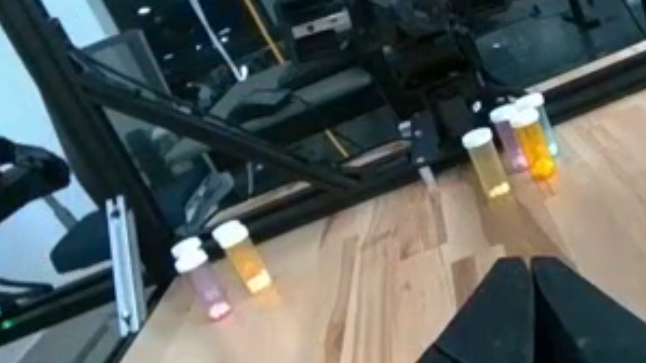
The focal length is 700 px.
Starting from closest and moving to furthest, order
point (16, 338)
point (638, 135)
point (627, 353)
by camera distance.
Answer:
1. point (627, 353)
2. point (638, 135)
3. point (16, 338)

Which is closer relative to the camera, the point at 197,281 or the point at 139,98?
the point at 197,281

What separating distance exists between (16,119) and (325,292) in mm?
3022

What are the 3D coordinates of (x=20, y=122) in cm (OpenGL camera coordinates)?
(-126.7, 25.9, -332.7)

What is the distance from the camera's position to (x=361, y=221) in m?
0.73

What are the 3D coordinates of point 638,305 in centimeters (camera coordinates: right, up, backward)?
(18.5, -7.4, -38.9)

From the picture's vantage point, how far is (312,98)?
45.19 inches

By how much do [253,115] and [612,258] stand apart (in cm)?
78.3

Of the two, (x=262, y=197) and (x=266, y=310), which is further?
(x=262, y=197)

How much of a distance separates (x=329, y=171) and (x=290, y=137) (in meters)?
0.38

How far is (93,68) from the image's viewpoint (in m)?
0.78

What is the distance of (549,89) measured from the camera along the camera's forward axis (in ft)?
2.58

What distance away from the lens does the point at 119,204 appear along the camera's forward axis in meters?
0.80

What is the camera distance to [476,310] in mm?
82

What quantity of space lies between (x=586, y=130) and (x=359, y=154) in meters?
0.33

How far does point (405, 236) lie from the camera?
64.3 cm

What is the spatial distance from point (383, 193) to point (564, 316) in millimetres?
697

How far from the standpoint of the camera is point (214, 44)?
388.6 centimetres

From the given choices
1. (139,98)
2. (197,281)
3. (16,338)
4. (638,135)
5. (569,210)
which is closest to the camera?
(569,210)

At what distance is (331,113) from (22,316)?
50.4 centimetres

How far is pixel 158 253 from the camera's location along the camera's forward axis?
824mm

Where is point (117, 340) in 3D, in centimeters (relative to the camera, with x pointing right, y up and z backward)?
(-19.8, -15.7, -75.6)

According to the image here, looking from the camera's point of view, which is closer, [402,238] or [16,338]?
[402,238]
